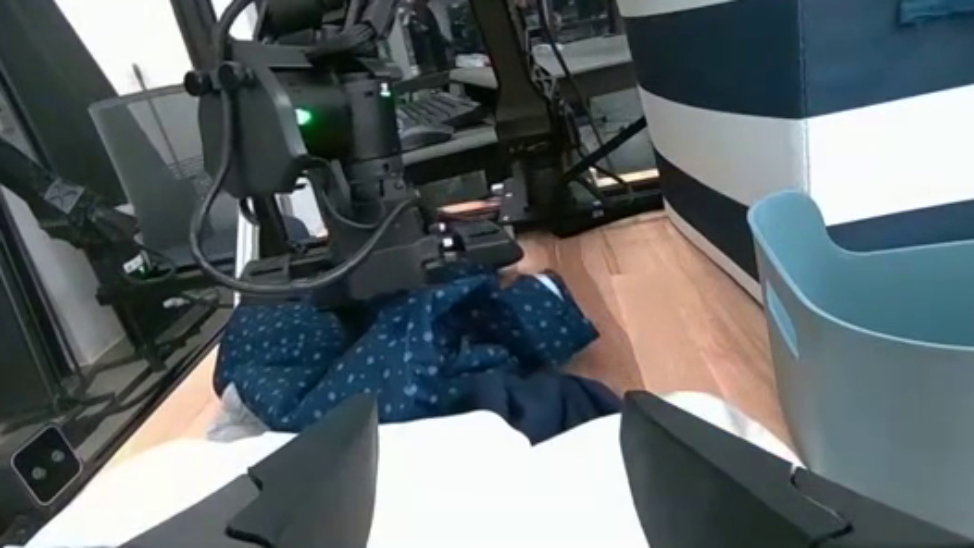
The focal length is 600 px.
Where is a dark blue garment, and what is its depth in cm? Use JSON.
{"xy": [460, 330], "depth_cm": 35.9}
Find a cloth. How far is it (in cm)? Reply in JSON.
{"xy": [545, 402], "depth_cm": 32.4}
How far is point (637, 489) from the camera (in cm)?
9.7
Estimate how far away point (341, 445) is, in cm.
8.1
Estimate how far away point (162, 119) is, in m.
2.428
